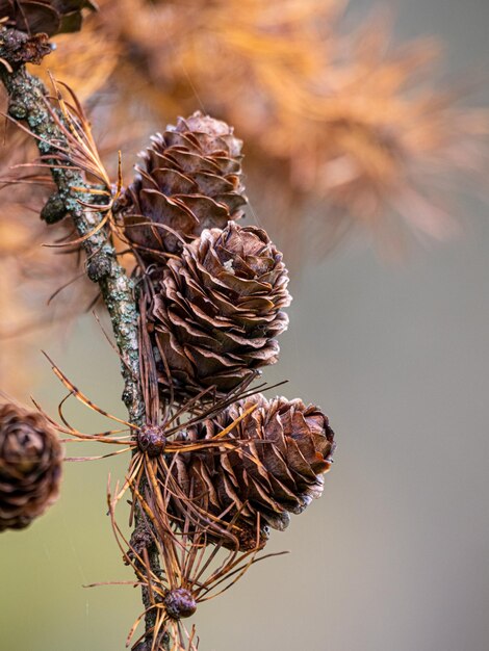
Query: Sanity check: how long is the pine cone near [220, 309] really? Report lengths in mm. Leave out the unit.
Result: 33
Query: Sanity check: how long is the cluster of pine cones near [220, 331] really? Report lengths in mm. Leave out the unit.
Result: 77
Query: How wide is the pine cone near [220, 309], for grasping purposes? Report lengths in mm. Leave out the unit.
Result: 23
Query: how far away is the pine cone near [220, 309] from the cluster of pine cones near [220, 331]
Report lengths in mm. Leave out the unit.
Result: 4
